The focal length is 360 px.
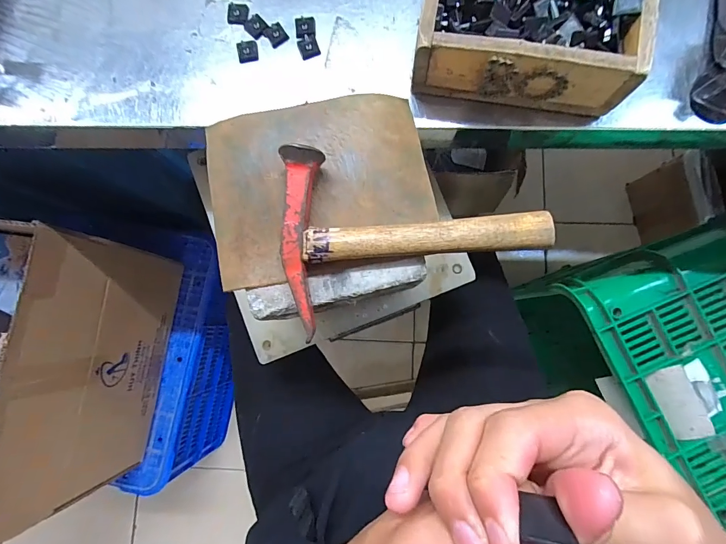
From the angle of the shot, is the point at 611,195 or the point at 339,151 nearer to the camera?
the point at 339,151

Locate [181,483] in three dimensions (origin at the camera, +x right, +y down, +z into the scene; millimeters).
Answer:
(-573, 667, 1149)

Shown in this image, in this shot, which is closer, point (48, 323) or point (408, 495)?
point (408, 495)

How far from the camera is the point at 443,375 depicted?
519 millimetres

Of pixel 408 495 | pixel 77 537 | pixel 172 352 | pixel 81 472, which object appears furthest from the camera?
pixel 77 537

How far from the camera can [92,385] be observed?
61.8cm

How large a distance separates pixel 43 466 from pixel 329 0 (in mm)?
736

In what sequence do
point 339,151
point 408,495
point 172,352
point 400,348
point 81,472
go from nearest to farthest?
point 408,495, point 339,151, point 81,472, point 172,352, point 400,348

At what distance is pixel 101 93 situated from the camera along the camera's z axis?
363mm

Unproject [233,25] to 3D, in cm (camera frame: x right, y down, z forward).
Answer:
(-13.0, -24.7, 36.5)

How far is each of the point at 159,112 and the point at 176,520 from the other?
4.169 feet

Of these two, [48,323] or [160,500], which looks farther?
[160,500]

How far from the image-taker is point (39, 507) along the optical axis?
54.7cm

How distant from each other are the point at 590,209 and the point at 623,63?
3.596 feet

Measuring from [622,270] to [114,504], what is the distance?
1.705 meters

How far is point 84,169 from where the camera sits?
2.129ft

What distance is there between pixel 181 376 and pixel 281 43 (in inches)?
28.78

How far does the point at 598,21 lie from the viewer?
29.0 centimetres

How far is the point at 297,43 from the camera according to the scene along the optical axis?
35.9 cm

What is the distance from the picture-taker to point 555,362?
3.283 ft

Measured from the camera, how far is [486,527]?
11.6 centimetres

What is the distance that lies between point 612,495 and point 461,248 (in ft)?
0.629

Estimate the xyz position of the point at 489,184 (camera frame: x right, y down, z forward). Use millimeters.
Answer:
(299, -206, 860)
